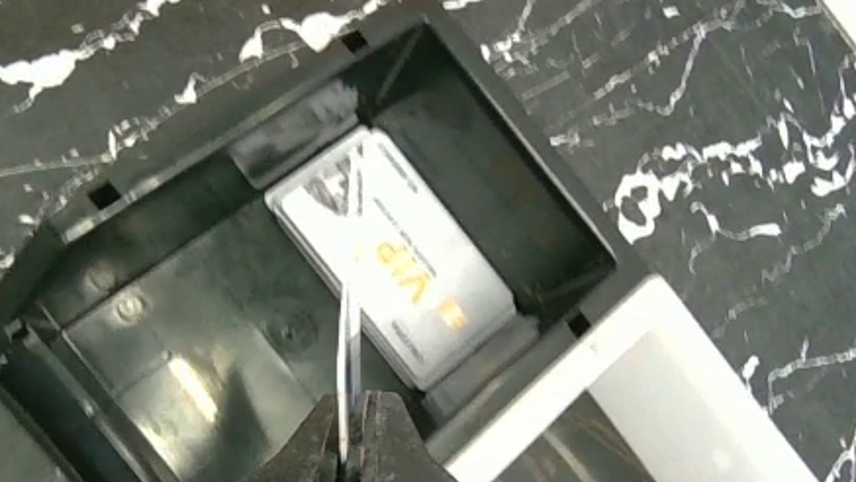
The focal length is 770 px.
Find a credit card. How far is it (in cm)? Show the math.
Position in the image: (435, 300)
Edges: (318, 158), (469, 353)
Size in pixels = √((469 - 318)² + (353 - 158)²) = 247 px
True size ≈ 9.5 cm
Distance from the camera = focal length × true size / size in pixels = 770 × 9.5 / 247 = 29.6 cm
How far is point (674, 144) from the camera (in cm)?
36.2
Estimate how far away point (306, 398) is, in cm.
28.7
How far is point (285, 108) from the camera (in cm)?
22.9
